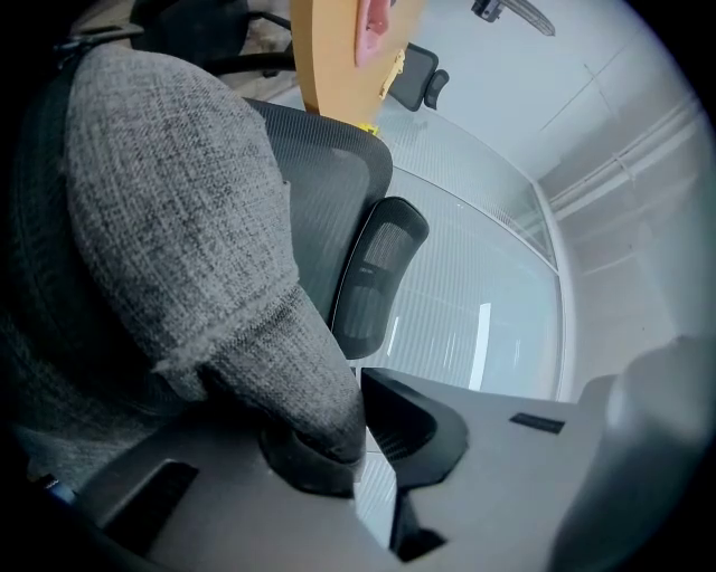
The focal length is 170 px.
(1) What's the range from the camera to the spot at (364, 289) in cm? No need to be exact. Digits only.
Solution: 35
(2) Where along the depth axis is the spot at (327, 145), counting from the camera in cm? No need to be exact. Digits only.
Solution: 21
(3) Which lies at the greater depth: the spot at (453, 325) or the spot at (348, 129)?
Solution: spot at (453, 325)
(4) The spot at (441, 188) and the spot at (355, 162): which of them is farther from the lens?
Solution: spot at (441, 188)
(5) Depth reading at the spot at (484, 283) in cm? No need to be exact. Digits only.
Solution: 62
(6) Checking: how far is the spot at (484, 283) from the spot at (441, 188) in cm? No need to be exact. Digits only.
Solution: 48
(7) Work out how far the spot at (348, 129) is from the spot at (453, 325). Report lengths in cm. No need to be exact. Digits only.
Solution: 63
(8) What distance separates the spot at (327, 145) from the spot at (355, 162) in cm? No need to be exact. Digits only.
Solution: 5
